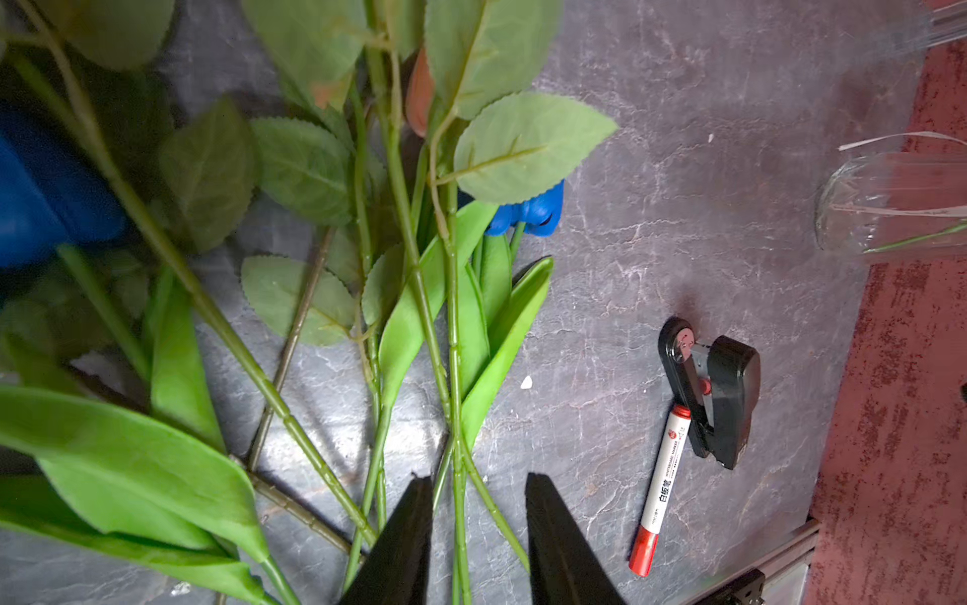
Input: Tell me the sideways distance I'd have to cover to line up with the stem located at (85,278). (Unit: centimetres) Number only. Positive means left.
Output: +12
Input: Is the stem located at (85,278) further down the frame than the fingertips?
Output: no
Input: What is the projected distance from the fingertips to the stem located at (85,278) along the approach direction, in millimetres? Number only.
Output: 33
